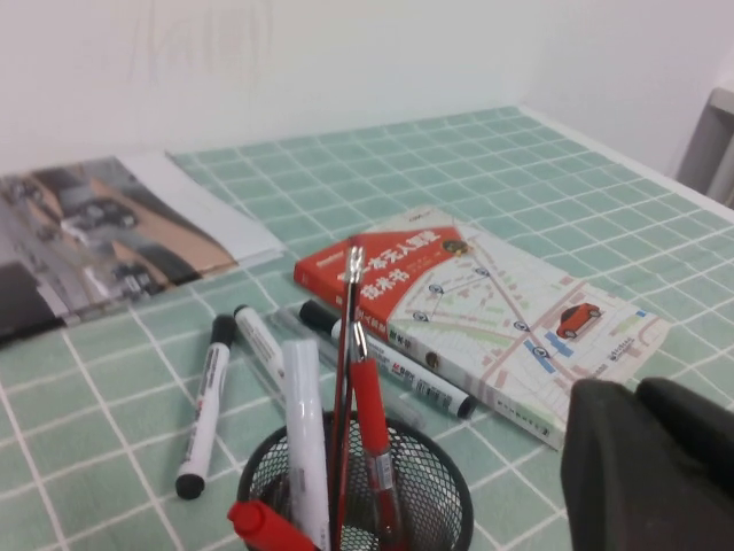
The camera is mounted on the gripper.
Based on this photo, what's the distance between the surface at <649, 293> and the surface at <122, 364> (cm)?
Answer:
About 43.8cm.
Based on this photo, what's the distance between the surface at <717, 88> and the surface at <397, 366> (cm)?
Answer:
About 100.0cm.
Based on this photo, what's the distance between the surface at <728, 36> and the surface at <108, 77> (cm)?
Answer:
About 98.8cm.
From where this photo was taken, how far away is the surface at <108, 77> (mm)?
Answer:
About 655mm from the camera.
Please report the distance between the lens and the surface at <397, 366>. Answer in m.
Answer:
I'd estimate 0.476m.
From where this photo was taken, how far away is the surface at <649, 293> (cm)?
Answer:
Maybe 60.9cm.
